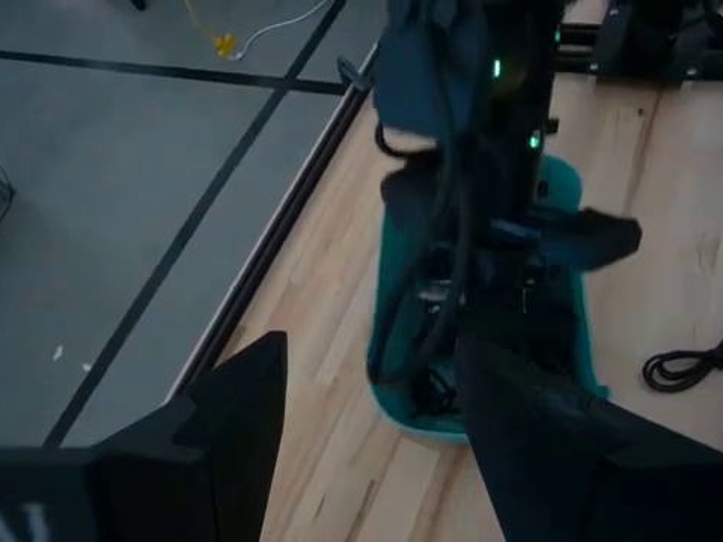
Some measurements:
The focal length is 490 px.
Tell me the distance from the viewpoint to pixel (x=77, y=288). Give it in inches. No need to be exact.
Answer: 78 inches
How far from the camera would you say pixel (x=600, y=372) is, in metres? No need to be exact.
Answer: 0.49 metres
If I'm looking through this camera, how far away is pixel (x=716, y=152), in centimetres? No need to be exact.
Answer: 57 centimetres
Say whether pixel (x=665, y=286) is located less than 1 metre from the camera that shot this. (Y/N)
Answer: Y
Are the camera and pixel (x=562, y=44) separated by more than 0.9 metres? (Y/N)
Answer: N
